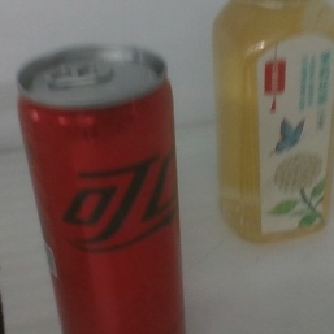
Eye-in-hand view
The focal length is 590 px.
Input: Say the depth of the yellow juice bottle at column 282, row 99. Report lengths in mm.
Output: 304 mm
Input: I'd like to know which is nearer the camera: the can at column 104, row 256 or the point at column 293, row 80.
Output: the can at column 104, row 256
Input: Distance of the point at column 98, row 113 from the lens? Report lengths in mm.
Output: 190 mm
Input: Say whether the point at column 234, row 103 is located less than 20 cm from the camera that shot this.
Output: no
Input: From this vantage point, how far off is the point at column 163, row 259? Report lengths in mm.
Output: 239 mm
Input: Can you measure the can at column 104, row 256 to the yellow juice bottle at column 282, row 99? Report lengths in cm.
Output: 13.5 cm
